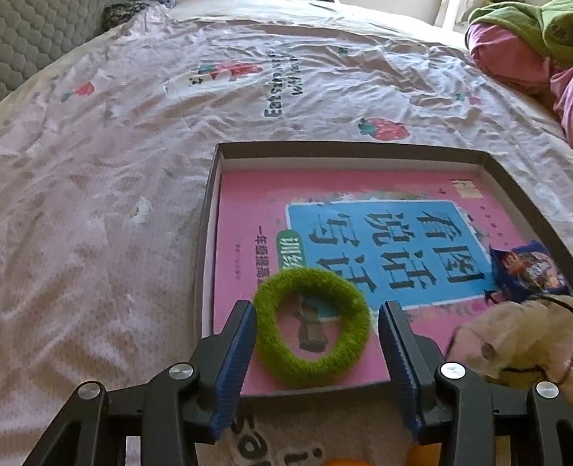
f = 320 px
For the point at column 67, row 337 and the point at column 519, row 132, which is farther from the camera?
A) the point at column 67, row 337
B) the point at column 519, row 132
Answer: B)
Estimate the camera's range to the point at column 134, row 5.
A) 0.879 m
B) 1.661 m
Answer: A)
Is the point at column 136, row 207 more remote from the camera than the point at column 291, row 431?
A) No
B) Yes
Answer: B)
Quick one: the point at column 225, row 33 or the point at column 323, row 437, which is farther out from the camera?
A) the point at column 323, row 437
B) the point at column 225, row 33
Answer: B)
What is the Euclidean distance between the point at column 225, row 33 and the point at column 519, row 132?
A) 0.651 m
B) 1.182 m
Answer: A)
Roughly how far is the point at column 134, row 5 from the point at column 136, row 207 in the actual scene?
A) 3.503 m
B) 1.106 m
C) 1.624 m
D) 2.386 m
Answer: B)
